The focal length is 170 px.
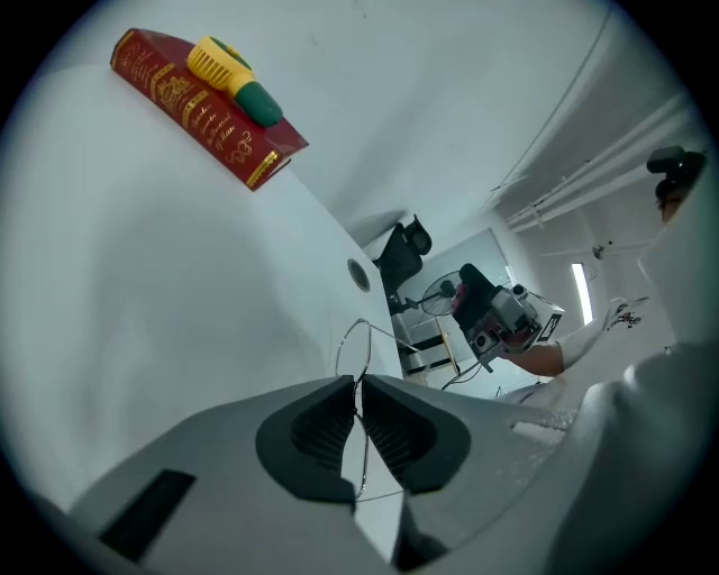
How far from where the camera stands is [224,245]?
0.351ft

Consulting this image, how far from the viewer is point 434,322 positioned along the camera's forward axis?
3012 millimetres

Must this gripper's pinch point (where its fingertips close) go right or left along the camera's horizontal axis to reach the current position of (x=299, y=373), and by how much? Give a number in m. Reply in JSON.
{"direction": "left", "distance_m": 0.055}

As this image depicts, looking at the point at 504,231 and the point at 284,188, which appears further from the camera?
the point at 504,231

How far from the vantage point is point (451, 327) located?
282.7 centimetres

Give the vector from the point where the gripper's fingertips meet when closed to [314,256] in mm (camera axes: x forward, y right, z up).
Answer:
(101, -66, 94)

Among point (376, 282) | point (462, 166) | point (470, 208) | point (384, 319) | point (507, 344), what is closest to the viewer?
point (507, 344)

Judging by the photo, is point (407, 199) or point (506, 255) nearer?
point (407, 199)

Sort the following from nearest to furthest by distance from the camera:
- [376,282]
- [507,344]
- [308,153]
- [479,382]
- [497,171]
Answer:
1. [507,344]
2. [376,282]
3. [308,153]
4. [497,171]
5. [479,382]

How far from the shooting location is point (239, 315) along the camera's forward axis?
0.328 ft

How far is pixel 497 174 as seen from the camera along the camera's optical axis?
1.178 m

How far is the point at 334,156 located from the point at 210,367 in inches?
26.03

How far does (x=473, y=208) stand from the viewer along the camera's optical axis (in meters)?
2.036

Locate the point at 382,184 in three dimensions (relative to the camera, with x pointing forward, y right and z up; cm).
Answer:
(79.4, 12.0, 53.7)

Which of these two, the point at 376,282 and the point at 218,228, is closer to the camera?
the point at 218,228

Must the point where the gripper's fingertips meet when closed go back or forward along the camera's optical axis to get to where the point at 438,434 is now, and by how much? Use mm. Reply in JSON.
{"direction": "back", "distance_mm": 69}

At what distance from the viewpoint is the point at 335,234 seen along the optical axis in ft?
1.000

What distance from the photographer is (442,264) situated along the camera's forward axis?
122.92 inches

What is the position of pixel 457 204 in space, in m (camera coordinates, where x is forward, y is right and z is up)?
(1.623, 1.094, 0.929)

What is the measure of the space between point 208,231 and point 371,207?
3.285 feet

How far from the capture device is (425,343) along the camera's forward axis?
252.1 cm

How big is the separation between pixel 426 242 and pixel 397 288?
0.475m

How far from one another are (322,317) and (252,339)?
0.269 feet

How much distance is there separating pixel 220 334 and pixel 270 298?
0.050 metres

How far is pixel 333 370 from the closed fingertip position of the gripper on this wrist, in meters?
0.059

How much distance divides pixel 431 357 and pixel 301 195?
2.950m

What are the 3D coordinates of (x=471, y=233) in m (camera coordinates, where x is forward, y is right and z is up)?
(2.863, 2.171, 1.075)
